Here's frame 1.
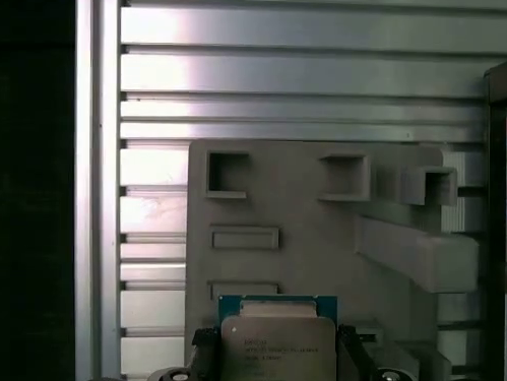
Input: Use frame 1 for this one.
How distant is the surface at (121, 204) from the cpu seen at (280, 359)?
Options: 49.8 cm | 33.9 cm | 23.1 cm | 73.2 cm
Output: 23.1 cm
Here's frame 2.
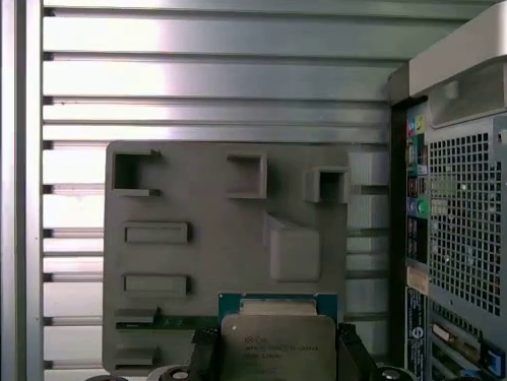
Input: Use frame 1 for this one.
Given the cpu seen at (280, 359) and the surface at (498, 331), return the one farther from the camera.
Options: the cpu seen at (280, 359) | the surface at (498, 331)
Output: the surface at (498, 331)
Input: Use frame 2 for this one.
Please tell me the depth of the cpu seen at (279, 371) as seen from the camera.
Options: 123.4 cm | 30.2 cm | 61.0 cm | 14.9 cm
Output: 14.9 cm
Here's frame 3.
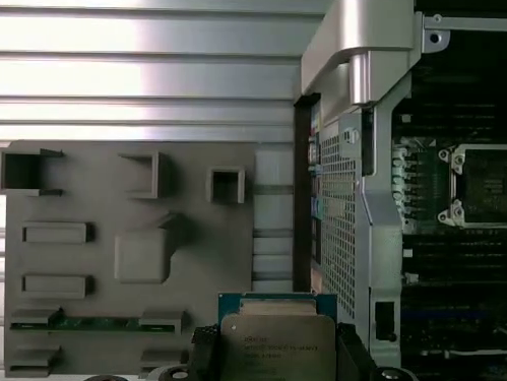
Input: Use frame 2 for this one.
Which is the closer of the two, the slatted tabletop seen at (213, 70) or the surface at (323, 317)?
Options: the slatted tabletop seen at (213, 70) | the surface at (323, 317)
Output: the surface at (323, 317)
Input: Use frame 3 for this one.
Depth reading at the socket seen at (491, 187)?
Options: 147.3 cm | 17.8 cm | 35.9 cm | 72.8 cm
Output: 35.9 cm
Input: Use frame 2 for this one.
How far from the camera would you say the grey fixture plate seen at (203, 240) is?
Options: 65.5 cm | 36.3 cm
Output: 36.3 cm
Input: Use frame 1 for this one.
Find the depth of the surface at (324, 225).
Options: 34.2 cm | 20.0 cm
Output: 34.2 cm
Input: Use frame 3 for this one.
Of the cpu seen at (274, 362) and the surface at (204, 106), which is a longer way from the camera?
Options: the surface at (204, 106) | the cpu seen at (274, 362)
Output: the surface at (204, 106)
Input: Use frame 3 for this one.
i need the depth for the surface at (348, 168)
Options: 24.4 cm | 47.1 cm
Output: 24.4 cm
